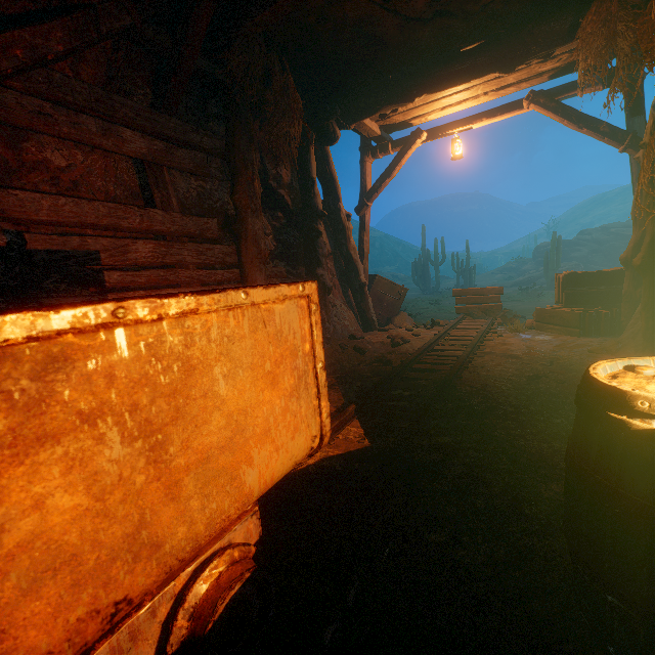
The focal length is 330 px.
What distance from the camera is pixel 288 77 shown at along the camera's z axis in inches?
144

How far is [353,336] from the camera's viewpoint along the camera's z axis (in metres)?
6.52

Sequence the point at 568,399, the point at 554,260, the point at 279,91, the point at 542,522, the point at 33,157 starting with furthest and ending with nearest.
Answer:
the point at 554,260 → the point at 279,91 → the point at 568,399 → the point at 33,157 → the point at 542,522

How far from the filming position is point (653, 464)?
3.14ft

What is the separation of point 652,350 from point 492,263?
239 feet

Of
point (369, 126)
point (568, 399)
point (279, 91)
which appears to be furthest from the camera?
point (369, 126)

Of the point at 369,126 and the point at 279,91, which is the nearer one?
the point at 279,91

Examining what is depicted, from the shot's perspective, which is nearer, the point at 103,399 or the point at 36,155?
the point at 103,399

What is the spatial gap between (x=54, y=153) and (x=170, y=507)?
11.5 feet

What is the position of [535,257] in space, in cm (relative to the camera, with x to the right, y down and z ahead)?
(2063, -694, 3244)

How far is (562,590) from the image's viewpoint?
1.40m

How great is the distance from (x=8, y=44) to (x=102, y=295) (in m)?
1.74

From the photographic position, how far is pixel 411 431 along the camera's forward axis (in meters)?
2.77

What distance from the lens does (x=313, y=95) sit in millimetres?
4879

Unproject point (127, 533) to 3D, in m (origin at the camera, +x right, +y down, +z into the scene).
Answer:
(-0.44, 0.45, 0.72)

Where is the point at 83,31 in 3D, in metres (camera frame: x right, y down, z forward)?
(-1.84, -2.24, 2.47)

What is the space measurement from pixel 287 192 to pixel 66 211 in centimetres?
340

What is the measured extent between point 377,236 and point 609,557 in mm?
65602

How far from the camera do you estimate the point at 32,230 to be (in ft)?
9.35

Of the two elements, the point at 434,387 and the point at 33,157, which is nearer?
the point at 33,157

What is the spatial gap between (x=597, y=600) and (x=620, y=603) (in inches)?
5.2

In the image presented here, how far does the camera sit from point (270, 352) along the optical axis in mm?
1109

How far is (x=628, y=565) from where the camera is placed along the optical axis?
1.03 meters
